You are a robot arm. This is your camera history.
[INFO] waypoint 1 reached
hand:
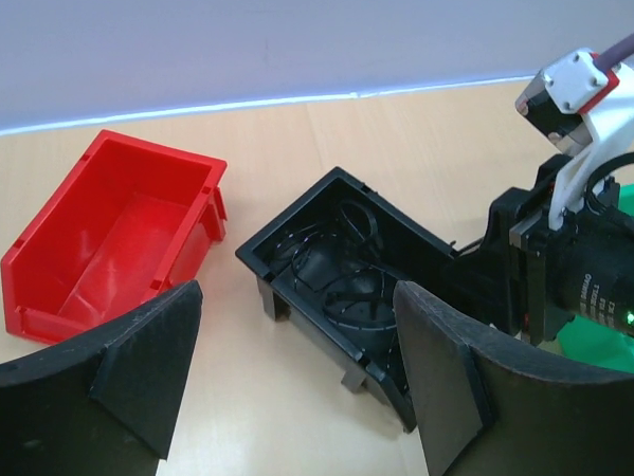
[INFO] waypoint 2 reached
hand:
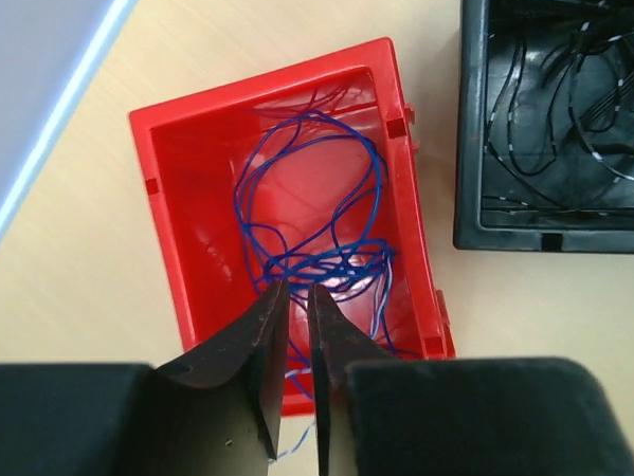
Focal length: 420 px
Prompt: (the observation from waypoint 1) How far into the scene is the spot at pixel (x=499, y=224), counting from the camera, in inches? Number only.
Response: 9.1

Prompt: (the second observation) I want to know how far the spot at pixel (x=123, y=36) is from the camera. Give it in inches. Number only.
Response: 10.3

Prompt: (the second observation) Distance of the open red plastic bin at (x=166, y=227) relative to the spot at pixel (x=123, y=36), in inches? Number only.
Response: 6.0

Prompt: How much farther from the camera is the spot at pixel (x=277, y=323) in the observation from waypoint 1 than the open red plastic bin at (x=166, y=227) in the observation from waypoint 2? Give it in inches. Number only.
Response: 6.9

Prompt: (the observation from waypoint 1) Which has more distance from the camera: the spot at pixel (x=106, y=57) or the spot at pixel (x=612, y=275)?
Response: spot at pixel (x=106, y=57)

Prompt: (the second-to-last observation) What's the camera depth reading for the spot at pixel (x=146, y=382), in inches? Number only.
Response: 4.0

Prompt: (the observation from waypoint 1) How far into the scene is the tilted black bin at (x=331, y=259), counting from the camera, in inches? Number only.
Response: 14.7

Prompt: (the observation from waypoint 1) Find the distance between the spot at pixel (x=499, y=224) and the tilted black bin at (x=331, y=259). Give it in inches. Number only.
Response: 6.6

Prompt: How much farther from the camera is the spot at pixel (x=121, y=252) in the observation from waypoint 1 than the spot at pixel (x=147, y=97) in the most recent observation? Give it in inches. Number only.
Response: 4.8

